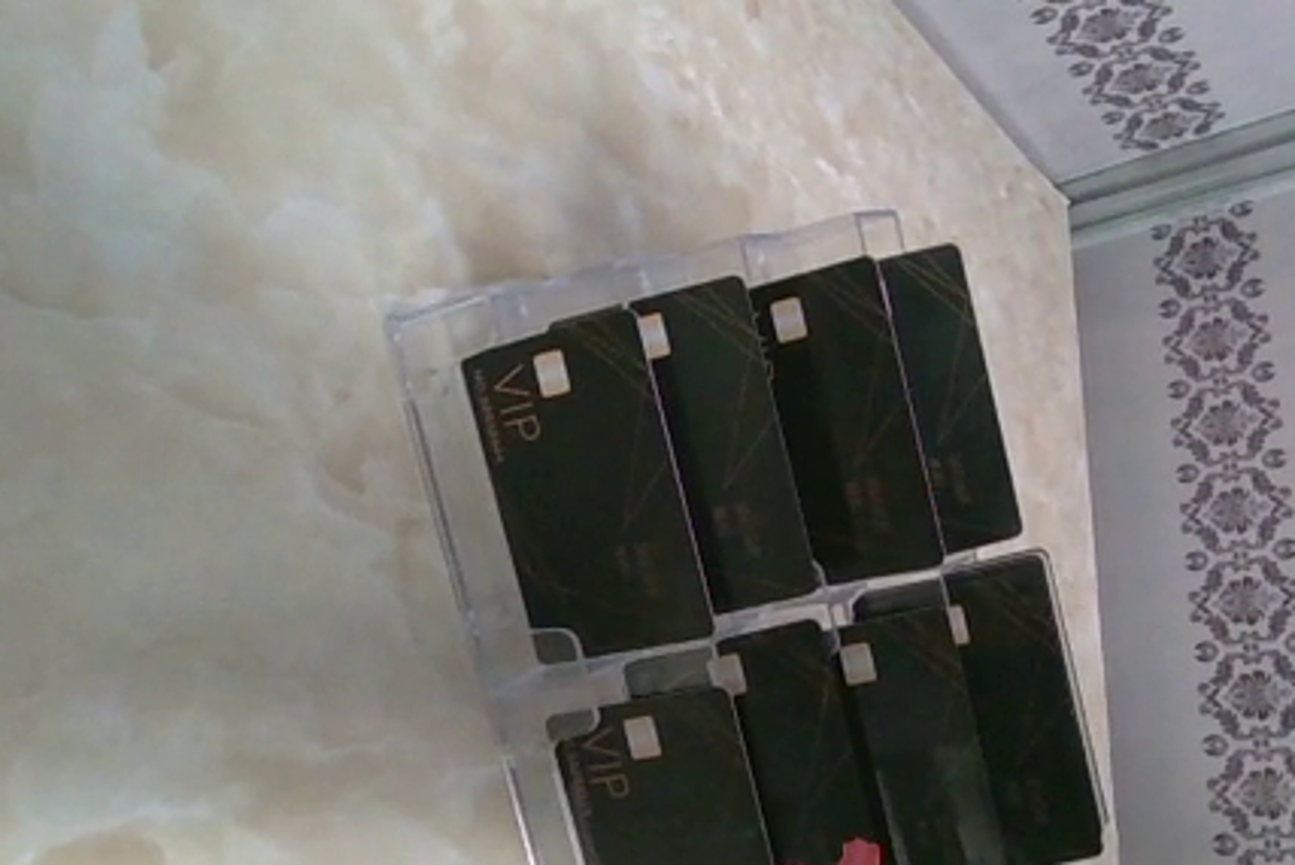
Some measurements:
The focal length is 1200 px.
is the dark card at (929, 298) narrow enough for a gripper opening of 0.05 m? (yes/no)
yes
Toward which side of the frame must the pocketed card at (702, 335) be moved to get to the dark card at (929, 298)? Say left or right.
right
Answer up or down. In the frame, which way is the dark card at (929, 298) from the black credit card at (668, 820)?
up
